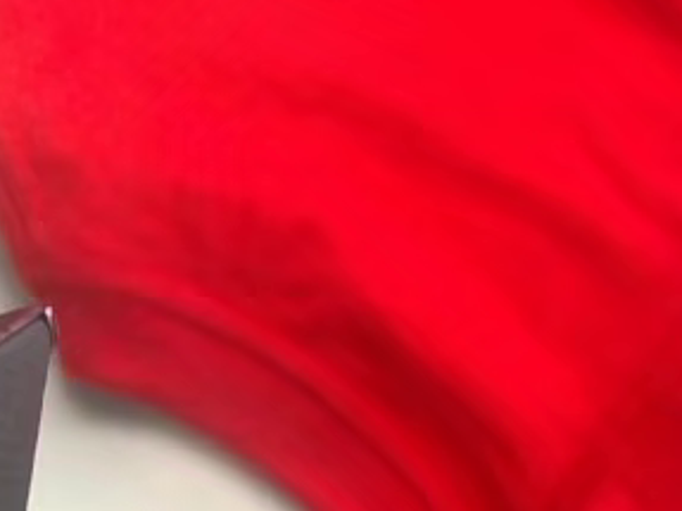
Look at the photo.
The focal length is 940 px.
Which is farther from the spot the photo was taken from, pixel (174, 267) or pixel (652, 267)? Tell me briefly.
Pixel (652, 267).
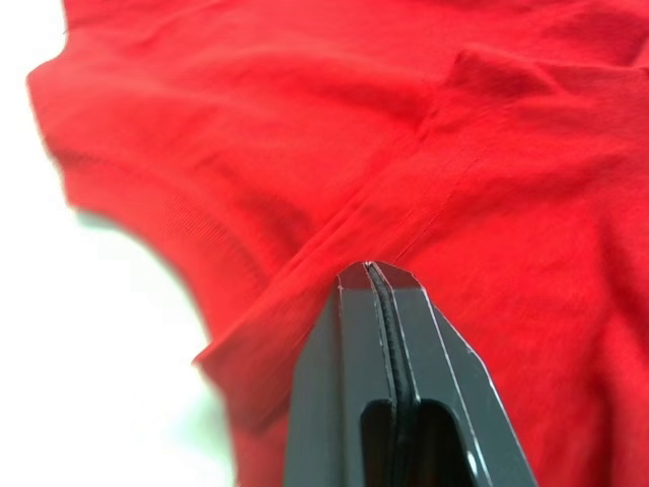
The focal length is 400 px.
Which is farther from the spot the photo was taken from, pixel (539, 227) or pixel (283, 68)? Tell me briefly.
Pixel (283, 68).
